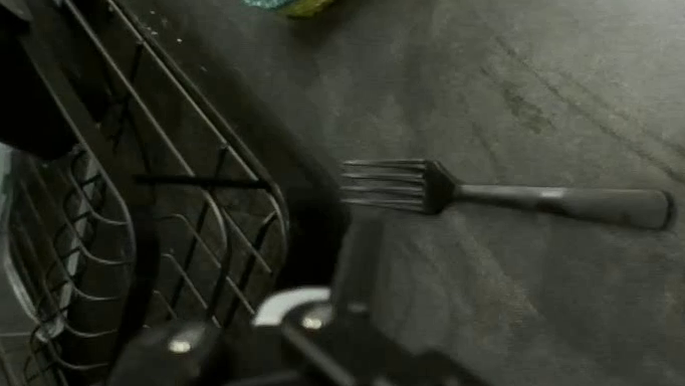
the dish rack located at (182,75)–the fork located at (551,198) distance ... 22 cm
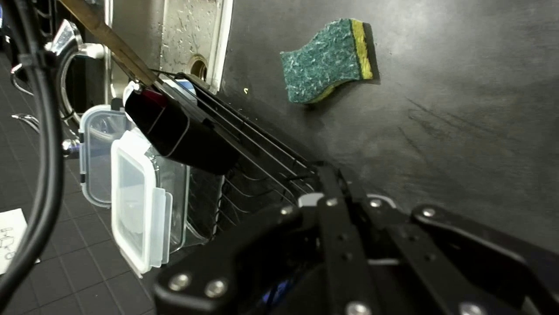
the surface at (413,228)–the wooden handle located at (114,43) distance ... 29 cm
